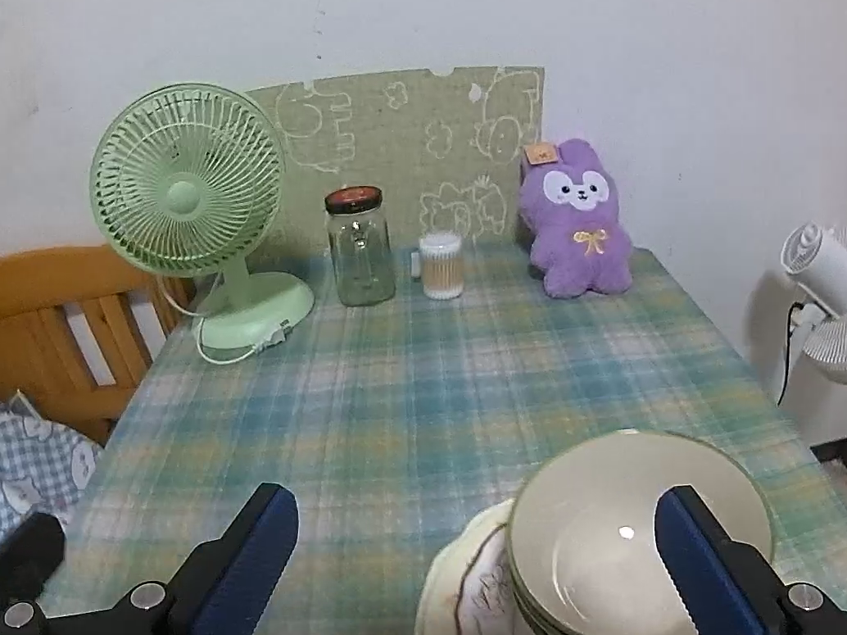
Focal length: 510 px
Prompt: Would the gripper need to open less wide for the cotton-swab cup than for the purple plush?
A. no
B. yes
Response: B

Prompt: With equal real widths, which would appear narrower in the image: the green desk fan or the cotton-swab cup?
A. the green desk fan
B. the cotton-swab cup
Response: B

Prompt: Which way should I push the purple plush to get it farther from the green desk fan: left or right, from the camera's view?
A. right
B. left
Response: A

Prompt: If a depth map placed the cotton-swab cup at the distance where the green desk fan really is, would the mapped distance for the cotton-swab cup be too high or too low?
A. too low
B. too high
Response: A

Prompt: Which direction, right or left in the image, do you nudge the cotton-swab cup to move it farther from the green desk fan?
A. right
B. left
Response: A

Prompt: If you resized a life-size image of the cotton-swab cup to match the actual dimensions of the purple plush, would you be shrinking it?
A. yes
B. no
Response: B

